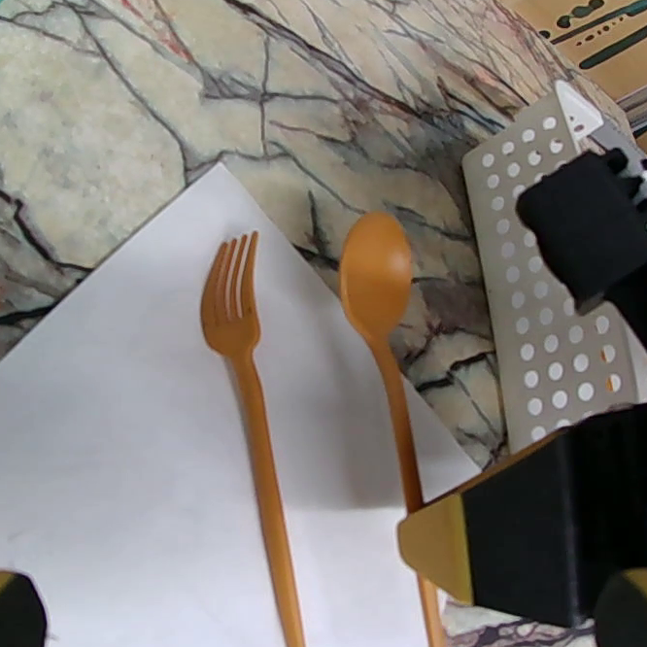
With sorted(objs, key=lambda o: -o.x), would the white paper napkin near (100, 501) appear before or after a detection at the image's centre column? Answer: After
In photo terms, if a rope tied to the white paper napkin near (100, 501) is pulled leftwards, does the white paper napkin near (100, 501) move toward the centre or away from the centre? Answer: Away from the centre
